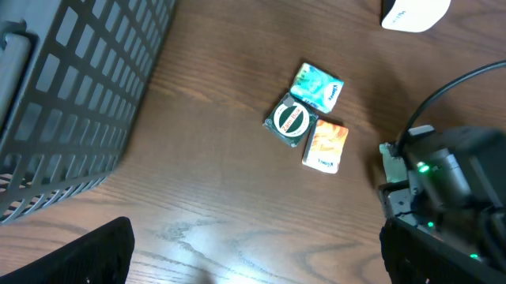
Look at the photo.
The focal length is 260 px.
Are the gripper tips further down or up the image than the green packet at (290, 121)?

down

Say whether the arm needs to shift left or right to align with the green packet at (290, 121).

right

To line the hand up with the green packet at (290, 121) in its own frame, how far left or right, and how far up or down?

5.5 cm to the right, 7.4 cm down

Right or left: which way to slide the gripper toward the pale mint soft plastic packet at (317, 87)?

right

